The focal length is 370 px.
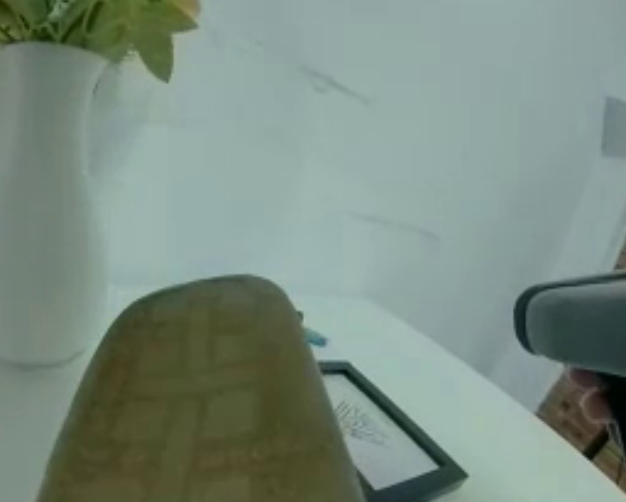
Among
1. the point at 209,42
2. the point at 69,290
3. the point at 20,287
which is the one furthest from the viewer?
the point at 209,42

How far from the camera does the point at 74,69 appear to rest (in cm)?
17.4

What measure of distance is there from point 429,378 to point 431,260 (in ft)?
1.243

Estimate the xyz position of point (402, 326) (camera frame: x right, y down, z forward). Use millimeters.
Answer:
(137, 109, 574)

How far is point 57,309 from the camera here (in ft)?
0.613

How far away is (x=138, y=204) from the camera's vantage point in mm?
358

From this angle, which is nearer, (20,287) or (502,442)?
(20,287)

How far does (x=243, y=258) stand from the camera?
46.5 centimetres

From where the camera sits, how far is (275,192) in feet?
1.542

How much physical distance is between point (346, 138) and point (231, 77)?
182 mm

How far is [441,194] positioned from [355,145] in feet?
0.817

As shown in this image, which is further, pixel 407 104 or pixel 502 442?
pixel 407 104

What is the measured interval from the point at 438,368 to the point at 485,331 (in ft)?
2.413

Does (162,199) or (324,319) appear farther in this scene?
(324,319)

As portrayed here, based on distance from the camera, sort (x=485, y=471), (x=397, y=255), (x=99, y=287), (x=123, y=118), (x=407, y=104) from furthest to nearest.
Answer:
(x=397, y=255), (x=407, y=104), (x=123, y=118), (x=485, y=471), (x=99, y=287)

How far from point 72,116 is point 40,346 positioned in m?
0.141

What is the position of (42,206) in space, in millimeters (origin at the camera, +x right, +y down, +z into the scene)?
(-144, -34, 174)

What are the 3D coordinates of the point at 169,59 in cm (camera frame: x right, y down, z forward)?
(-8.5, -13.1, 23.6)

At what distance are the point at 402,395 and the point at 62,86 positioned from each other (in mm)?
362

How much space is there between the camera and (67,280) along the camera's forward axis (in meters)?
0.190

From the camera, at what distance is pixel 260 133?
436mm

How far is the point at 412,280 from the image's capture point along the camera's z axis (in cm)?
74.3

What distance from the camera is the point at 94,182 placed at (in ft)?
1.057
